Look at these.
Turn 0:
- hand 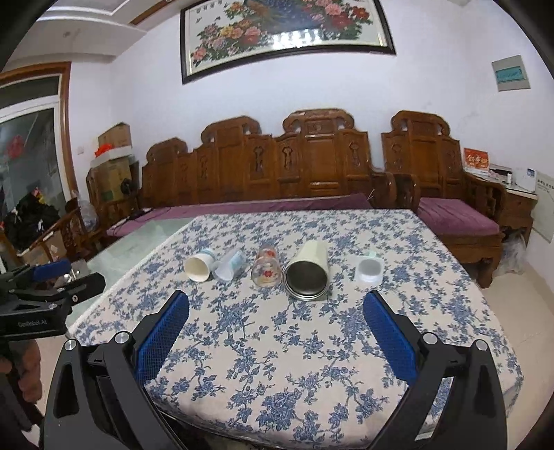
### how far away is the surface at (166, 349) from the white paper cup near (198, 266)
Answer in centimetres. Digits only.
44.3

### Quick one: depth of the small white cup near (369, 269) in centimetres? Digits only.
42.0

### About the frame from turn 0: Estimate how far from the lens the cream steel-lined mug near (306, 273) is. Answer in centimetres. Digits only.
43.1

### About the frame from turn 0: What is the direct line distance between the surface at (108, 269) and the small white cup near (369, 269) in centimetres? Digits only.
85.3

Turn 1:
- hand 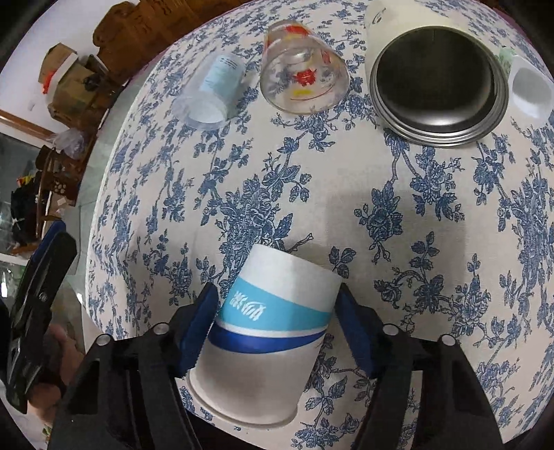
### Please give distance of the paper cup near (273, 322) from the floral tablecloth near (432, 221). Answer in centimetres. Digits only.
11.0

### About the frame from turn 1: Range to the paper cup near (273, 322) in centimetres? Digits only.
8.3

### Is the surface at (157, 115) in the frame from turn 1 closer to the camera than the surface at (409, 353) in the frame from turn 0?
no

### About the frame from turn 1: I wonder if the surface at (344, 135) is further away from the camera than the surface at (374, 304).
yes

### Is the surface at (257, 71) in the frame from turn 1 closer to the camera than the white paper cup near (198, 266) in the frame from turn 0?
yes

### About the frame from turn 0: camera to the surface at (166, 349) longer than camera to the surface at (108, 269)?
no

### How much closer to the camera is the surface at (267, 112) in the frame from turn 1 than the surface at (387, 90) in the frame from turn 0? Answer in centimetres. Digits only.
97.5

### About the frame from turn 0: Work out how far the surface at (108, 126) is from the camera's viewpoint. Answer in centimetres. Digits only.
180.0

